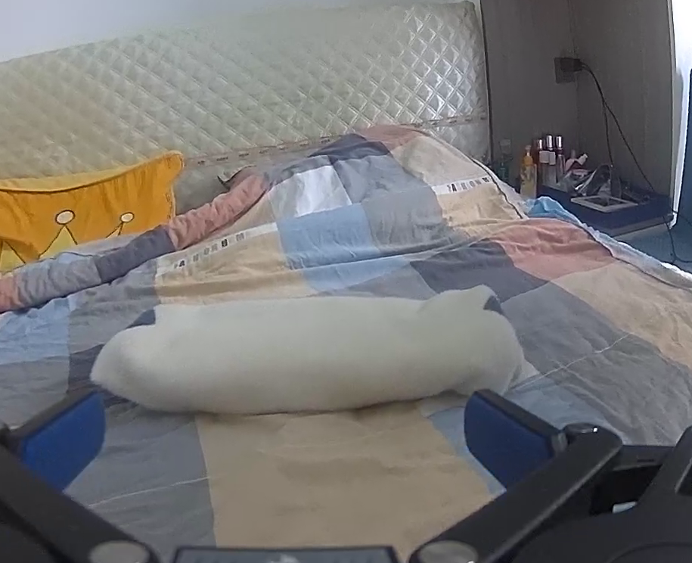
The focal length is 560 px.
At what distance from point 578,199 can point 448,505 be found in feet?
4.490

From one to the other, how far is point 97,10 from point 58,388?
1.152 m

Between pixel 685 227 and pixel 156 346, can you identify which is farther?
pixel 685 227

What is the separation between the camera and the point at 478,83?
5.511 feet

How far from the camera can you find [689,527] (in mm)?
58

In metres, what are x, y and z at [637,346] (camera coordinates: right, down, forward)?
(0.375, 0.086, 0.644)

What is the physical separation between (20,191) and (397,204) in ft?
3.065

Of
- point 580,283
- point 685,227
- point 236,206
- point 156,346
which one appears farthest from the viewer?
point 685,227

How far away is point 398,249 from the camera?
3.443ft

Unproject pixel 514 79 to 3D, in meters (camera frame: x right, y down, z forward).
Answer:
(0.586, -0.675, 1.762)

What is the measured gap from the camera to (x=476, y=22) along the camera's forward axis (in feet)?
5.377

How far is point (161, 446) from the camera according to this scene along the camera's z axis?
1.853ft

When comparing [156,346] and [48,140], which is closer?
[156,346]

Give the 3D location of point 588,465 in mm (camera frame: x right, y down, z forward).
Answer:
(38, 28, 78)

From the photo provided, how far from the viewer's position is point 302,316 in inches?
27.63

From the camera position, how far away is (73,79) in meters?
1.293

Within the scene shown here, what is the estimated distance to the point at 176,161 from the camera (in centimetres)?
135.3

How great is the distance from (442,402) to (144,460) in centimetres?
32.8

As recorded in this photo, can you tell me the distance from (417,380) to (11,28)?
147.7 centimetres

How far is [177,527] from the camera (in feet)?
1.480

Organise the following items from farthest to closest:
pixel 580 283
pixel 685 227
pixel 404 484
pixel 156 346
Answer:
pixel 685 227
pixel 580 283
pixel 156 346
pixel 404 484

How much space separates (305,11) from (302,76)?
0.621ft

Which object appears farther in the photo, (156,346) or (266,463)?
(156,346)
